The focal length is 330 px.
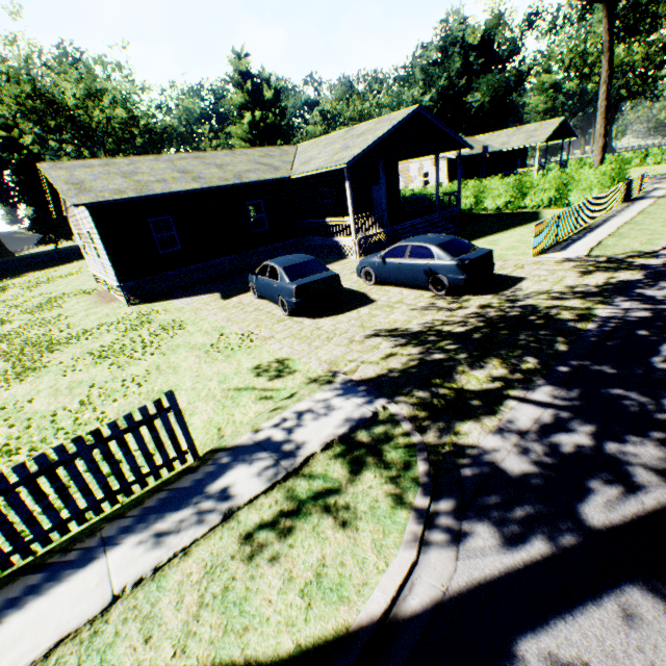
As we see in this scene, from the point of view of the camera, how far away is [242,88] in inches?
2066

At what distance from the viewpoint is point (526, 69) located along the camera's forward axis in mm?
48500

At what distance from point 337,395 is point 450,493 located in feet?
8.72

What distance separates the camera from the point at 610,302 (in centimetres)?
825

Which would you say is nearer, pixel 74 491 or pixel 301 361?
pixel 74 491

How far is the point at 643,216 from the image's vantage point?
15883 mm

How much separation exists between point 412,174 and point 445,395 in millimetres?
37963

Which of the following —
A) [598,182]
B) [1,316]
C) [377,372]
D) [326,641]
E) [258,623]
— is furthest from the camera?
[598,182]

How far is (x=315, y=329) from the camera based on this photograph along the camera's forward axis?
959 centimetres

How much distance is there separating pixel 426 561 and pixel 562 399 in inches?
141

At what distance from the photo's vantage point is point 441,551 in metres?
3.51

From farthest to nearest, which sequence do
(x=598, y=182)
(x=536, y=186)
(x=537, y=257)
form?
(x=536, y=186) → (x=598, y=182) → (x=537, y=257)

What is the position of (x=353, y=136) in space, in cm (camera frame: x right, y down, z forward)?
(112, -1083, 1839)

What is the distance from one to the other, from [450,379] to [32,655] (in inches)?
248

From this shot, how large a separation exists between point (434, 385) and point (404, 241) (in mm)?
6516

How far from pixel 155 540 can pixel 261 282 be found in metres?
9.06

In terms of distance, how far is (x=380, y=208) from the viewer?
24.8 meters

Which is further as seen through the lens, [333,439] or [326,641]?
[333,439]

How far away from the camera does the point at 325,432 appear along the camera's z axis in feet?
17.6

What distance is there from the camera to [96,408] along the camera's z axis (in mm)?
7316

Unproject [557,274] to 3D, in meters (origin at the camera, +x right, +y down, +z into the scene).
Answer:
(7.12, -1.87, 10.58)

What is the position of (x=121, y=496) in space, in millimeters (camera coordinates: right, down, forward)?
(-3115, 2411, 4898)

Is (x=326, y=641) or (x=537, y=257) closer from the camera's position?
(x=326, y=641)
